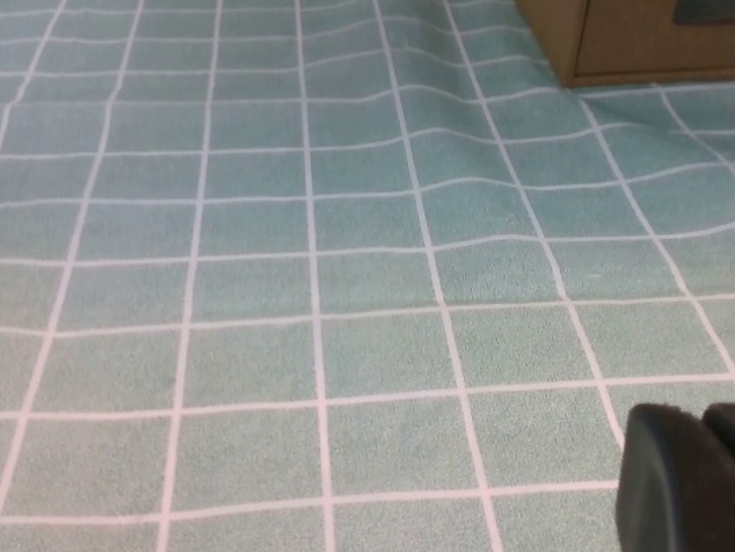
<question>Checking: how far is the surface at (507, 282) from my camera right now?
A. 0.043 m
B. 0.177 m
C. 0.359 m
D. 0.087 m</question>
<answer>B</answer>
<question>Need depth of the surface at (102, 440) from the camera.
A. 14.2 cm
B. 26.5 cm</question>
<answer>A</answer>
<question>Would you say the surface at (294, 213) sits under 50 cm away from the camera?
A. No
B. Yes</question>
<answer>B</answer>
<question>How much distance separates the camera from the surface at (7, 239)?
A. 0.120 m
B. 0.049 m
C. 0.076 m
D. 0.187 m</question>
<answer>D</answer>
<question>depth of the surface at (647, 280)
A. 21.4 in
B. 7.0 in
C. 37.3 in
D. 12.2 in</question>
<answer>B</answer>
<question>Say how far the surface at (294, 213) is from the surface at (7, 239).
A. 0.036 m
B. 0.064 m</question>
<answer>B</answer>
